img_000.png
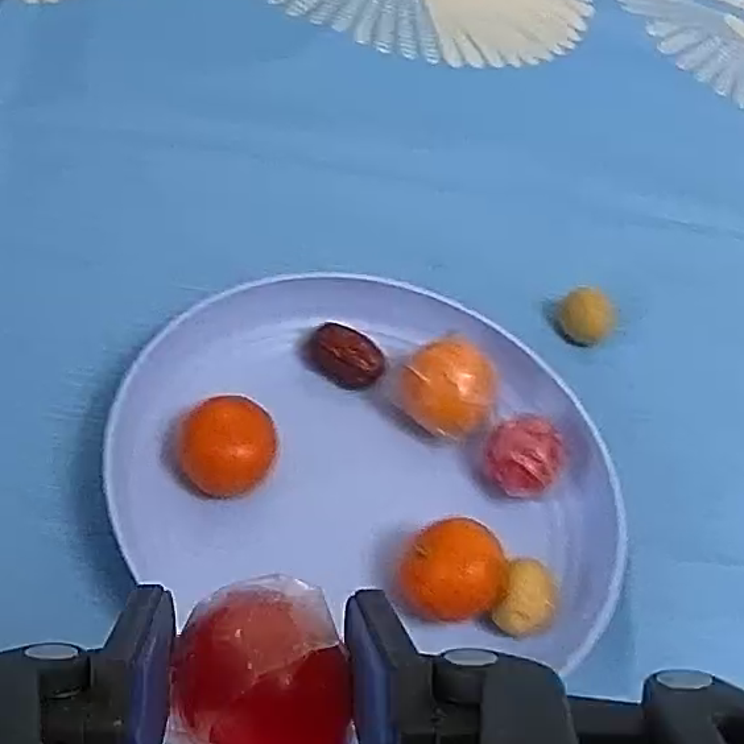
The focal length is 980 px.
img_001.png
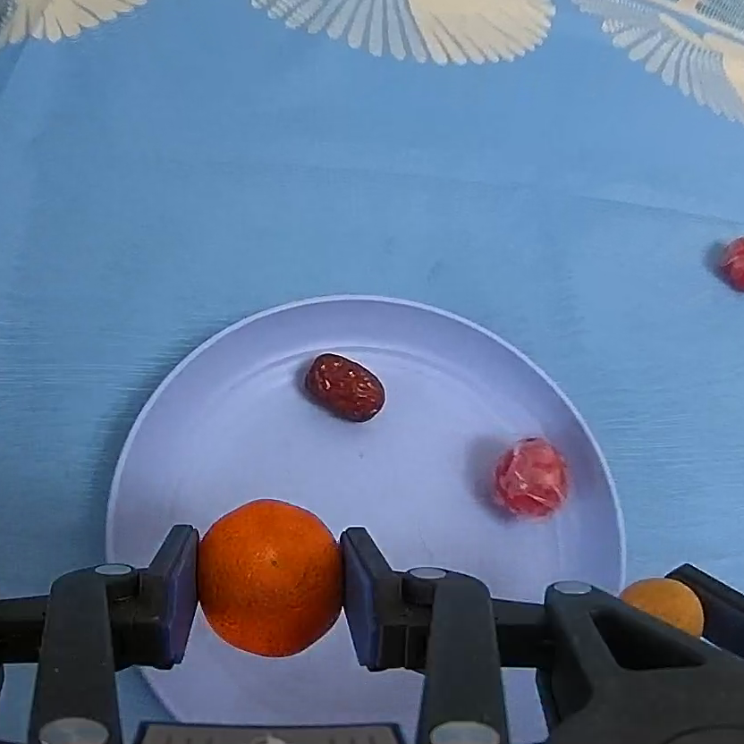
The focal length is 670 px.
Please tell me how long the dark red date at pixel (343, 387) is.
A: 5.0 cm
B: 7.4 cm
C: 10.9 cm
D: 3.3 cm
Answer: D
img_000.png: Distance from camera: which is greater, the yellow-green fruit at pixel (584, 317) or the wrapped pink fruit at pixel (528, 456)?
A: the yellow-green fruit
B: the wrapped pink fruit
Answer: A
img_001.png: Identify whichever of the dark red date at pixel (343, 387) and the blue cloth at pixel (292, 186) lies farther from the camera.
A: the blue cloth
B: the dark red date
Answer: A
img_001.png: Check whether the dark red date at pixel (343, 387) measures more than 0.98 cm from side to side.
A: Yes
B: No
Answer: A
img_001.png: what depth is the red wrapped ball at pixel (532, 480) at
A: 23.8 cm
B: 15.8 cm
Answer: A
